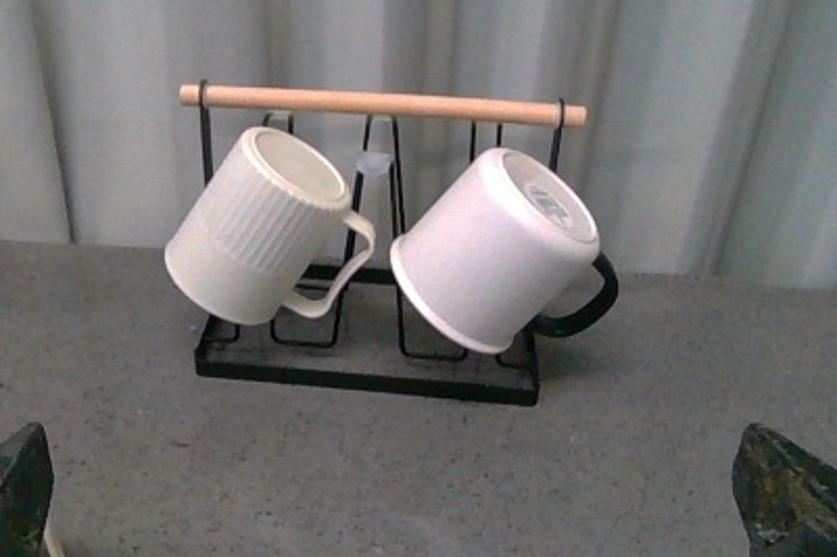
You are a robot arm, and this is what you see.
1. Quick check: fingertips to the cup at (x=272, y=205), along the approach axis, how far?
346 millimeters
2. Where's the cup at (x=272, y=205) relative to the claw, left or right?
left
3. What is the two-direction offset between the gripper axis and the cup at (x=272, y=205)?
left by 29 millimeters, then down by 140 millimeters
